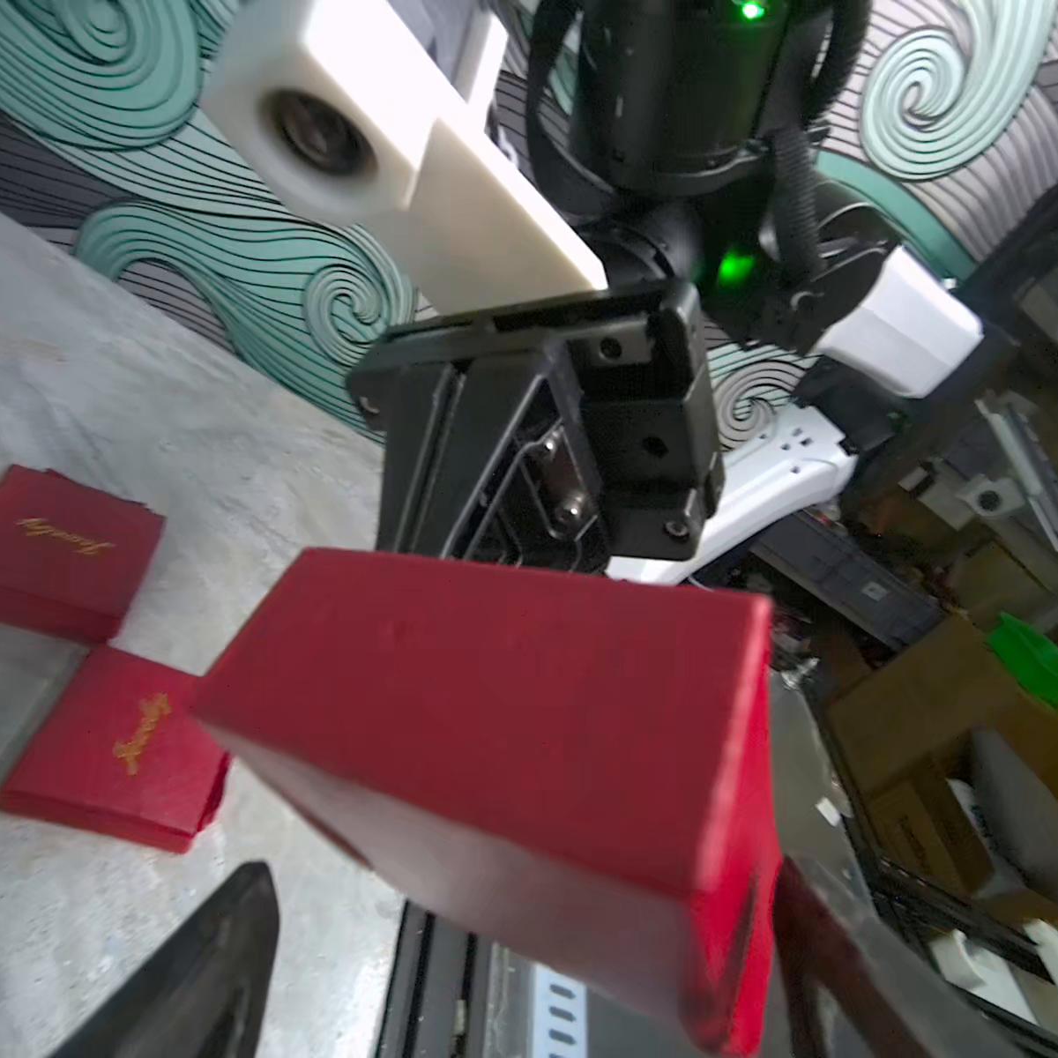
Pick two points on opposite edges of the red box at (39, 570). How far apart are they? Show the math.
Actual size ≈ 8.6 cm
Edges: (18, 626), (73, 482)
Apparent size = √((73 - 18)² + (626 - 482)²) = 154 px
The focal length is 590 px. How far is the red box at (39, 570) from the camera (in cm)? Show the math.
Depth = focal length · actual size / apparent size = 590 · 8.6 / 154 = 32.9 cm
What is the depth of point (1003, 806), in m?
1.634
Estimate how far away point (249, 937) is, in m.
0.084
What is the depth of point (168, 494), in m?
0.448
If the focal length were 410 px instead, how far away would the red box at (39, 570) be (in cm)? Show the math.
Depth = focal length · actual size / apparent size = 410 · 8.6 / 154 = 22.9 cm
